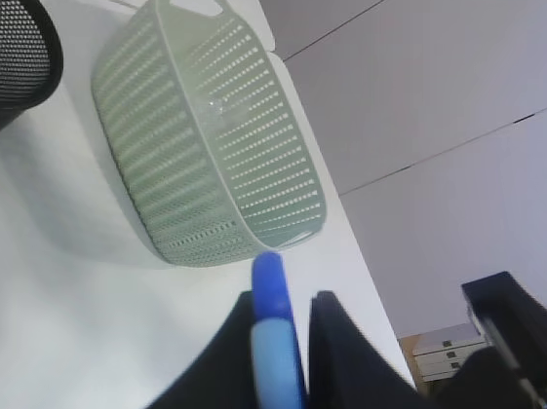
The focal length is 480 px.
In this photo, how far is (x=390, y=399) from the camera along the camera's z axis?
73 millimetres

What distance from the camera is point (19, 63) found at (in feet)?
0.77

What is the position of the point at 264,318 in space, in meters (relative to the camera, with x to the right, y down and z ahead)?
(-0.002, 0.022, 0.094)

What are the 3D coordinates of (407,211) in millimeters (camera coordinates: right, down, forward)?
(323, 18, 1156)

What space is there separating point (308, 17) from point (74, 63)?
0.91 m

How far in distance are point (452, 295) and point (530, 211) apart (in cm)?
25.9

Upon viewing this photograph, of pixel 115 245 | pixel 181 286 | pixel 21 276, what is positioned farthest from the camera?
pixel 181 286

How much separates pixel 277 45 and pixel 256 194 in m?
0.88

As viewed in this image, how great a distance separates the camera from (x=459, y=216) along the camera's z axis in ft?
3.60

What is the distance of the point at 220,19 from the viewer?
0.42 meters

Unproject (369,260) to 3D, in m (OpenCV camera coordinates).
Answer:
(0.245, 0.143, 1.226)

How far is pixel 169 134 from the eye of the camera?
1.067 ft

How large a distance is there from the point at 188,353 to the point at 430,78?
0.91 metres

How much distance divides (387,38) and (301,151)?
0.77 meters

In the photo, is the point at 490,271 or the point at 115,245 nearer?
the point at 115,245

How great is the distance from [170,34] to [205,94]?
0.253ft

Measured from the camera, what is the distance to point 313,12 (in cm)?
117.0

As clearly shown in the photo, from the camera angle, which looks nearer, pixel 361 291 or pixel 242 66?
pixel 242 66

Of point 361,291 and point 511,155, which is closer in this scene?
point 361,291

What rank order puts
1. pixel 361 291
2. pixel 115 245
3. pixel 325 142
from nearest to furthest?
1. pixel 115 245
2. pixel 361 291
3. pixel 325 142

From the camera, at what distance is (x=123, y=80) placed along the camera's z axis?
344 millimetres

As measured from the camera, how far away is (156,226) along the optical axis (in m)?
0.36

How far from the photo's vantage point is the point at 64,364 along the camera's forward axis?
0.921 ft
